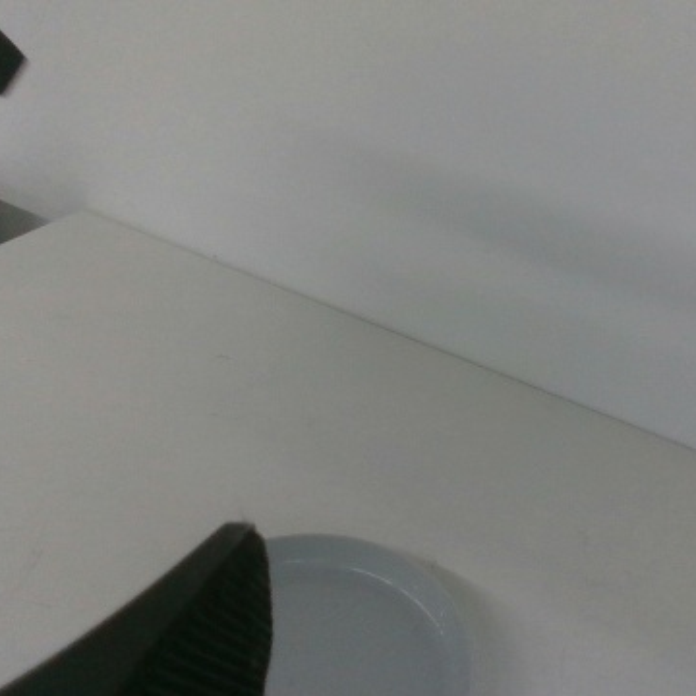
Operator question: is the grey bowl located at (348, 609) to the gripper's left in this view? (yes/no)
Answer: yes
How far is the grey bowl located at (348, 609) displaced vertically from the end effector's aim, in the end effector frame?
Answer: down: 259 millimeters
